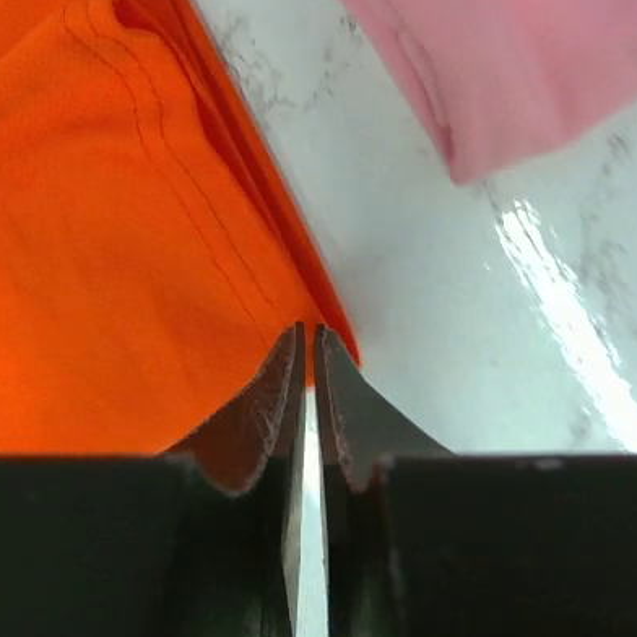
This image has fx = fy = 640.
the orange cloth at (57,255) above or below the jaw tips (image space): above
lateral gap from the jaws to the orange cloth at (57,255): 2.7in to the left
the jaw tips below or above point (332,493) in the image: above
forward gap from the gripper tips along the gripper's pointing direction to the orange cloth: 1.3in
